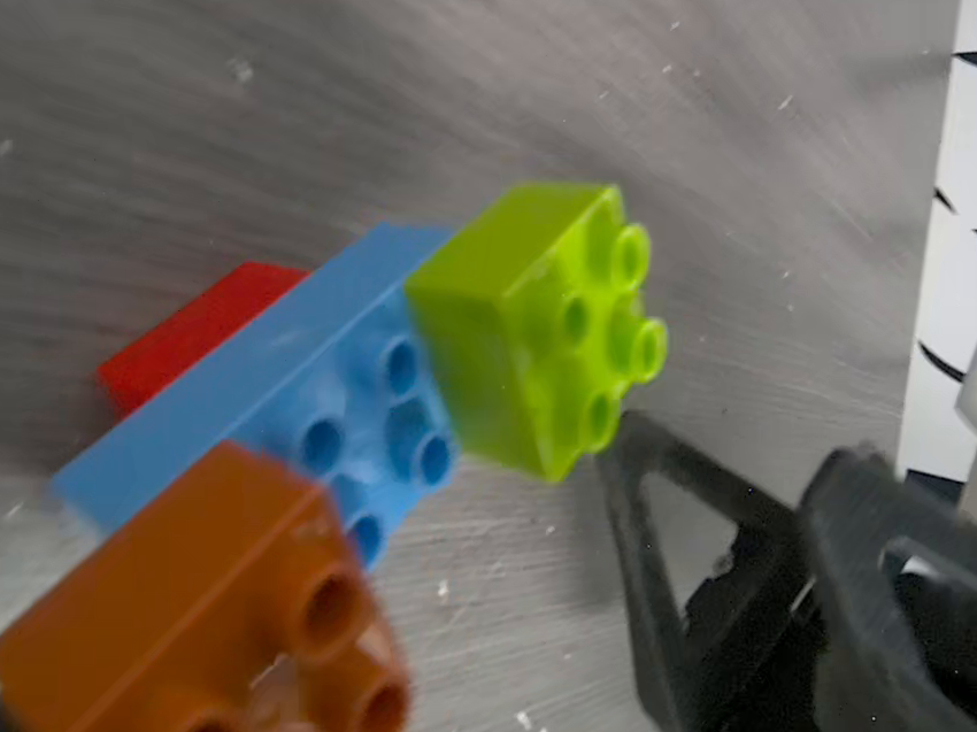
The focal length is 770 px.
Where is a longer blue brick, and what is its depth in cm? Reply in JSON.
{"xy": [315, 386], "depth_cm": 10.1}
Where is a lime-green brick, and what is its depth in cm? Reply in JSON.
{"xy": [537, 329], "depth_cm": 10.5}
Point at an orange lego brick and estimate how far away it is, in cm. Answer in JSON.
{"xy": [200, 678], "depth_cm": 6.9}
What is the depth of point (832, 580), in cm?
11.5
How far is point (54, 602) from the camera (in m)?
0.073
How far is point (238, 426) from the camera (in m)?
0.094
